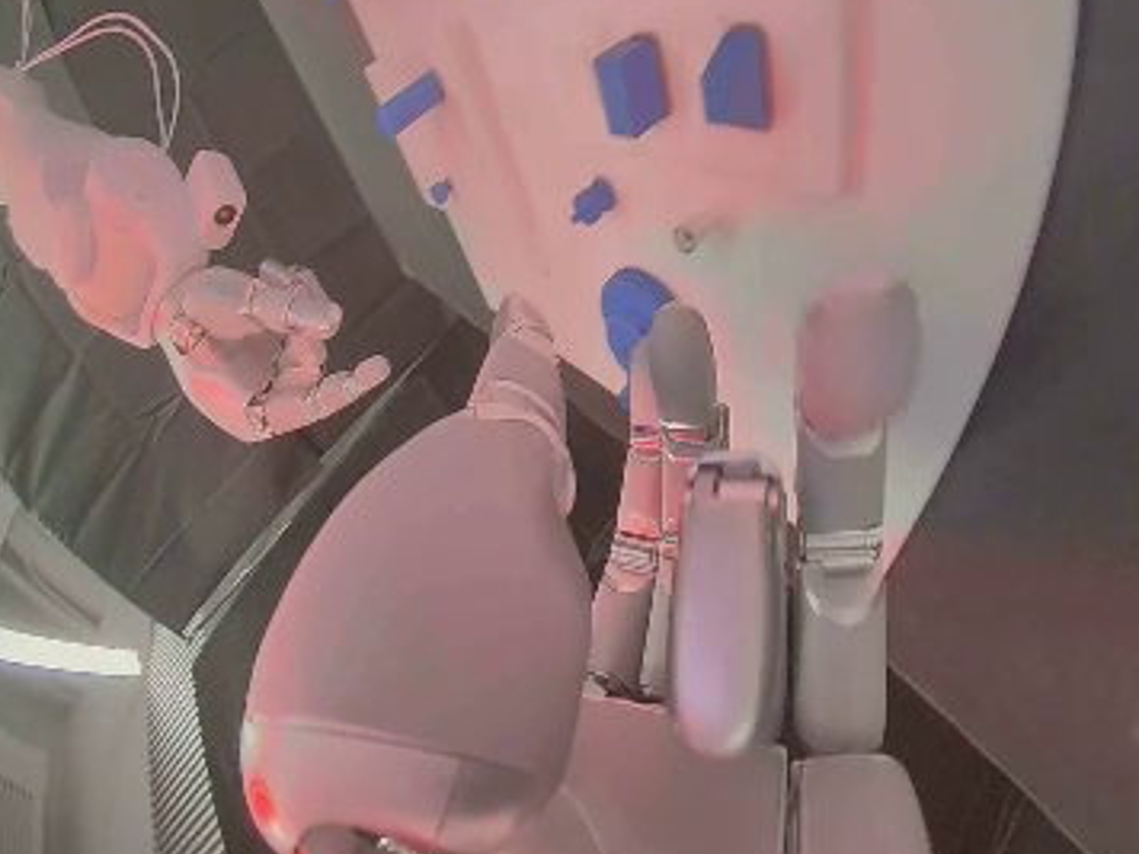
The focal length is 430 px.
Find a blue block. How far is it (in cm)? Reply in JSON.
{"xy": [631, 91], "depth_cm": 11.1}
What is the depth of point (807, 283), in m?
0.13
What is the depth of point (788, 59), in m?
0.08
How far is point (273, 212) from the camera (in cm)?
86.1
